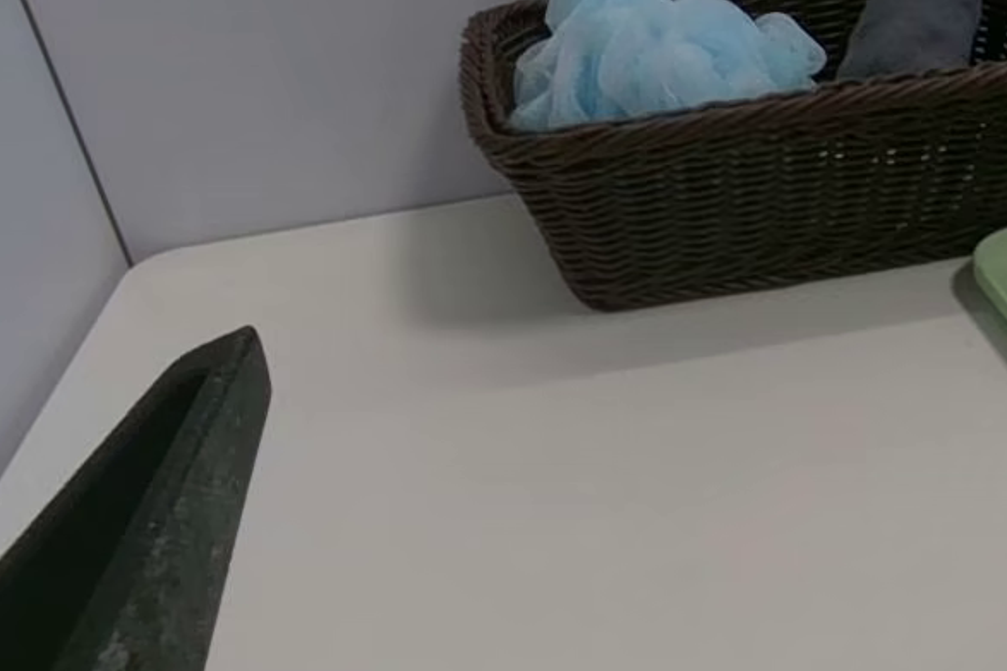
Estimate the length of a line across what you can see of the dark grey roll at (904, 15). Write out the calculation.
Actual size ≈ 5.5 cm
Edges: (860, 15), (980, 15)
Apparent size = 980 - 860 = 120 px
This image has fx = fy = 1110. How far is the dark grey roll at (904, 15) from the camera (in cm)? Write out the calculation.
Depth = focal length × actual size / apparent size = 1110 × 5.5 / 120 = 50.9 cm
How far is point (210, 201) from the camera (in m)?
0.639
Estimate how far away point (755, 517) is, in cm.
38.0
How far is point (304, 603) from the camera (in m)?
0.379
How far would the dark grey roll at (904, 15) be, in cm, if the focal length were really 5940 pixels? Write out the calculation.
Depth = focal length × actual size / apparent size = 5940 × 5.5 / 120 = 272.2 cm
